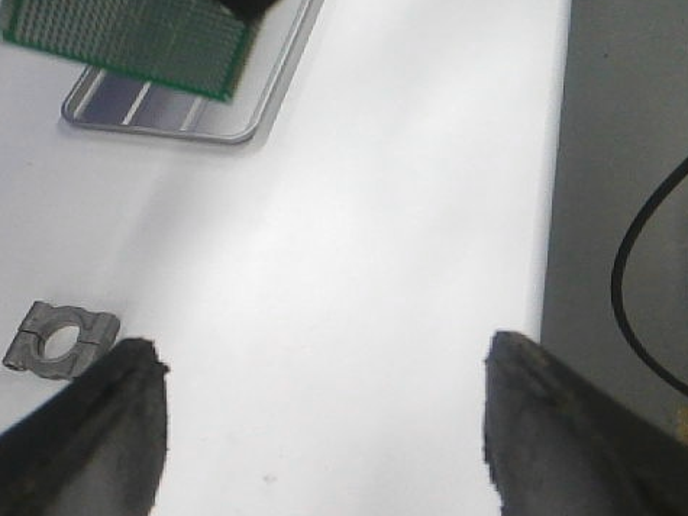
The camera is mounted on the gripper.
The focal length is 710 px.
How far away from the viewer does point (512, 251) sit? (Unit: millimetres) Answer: 386 mm
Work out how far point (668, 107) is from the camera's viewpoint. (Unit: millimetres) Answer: 1375 mm
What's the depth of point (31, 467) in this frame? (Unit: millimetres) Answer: 77 mm
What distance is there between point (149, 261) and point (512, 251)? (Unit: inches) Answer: 8.1 in
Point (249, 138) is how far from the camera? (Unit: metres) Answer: 0.455 m
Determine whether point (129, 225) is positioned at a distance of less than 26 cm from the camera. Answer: No
